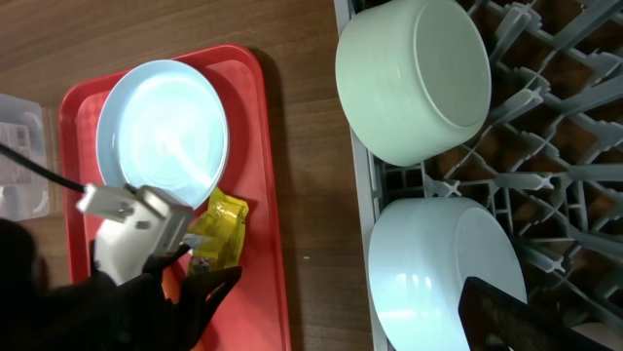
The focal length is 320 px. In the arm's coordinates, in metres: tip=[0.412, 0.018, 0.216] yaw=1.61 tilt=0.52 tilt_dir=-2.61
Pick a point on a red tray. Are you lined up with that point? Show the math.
Red tray: pixel (249, 327)
Spot straight below the gripper: (367, 215)
Offset right in the picture ~ -0.127 m
Offset up in the picture ~ -0.127 m
Picture right, in the arm's axes = (cos(yaw), sin(yaw)) = (cos(1.61), sin(1.61)) = (-0.039, 0.999)
Picture up, in the arm's axes = (-sin(yaw), cos(yaw)) = (-0.999, -0.039)
Move = offset right * picture right + offset up * picture up = -0.127 * (-0.039, 0.999) + (-0.127) * (-0.999, -0.039) = (0.132, -0.122) m
New position = tip + move = (0.412, 0.018) + (0.132, -0.122) = (0.544, -0.104) m
Length of the move = sqrt(0.132**2 + (-0.122)**2) = 0.180 m
Lined up (within 0.02 m)? 0.180 >= 0.02, so no
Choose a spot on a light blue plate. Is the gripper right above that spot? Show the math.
Light blue plate: pixel (163, 135)
Spot straight below the gripper: (367, 215)
Offset right in the picture ~ -0.242 m
Offset up in the picture ~ 0.088 m
Picture right, in the arm's axes = (cos(yaw), sin(yaw)) = (cos(1.61), sin(1.61)) = (-0.039, 0.999)
Picture up, in the arm's axes = (-sin(yaw), cos(yaw)) = (-0.999, -0.039)
Move = offset right * picture right + offset up * picture up = -0.242 * (-0.039, 0.999) + 0.088 * (-0.999, -0.039) = (-0.078, -0.245) m
New position = tip + move = (0.412, 0.018) + (-0.078, -0.245) = (0.334, -0.227) m
Length of the move = sqrt((-0.078)**2 + (-0.245)**2) = 0.257 m
Lined up (within 0.02 m)? 0.257 >= 0.02, so no
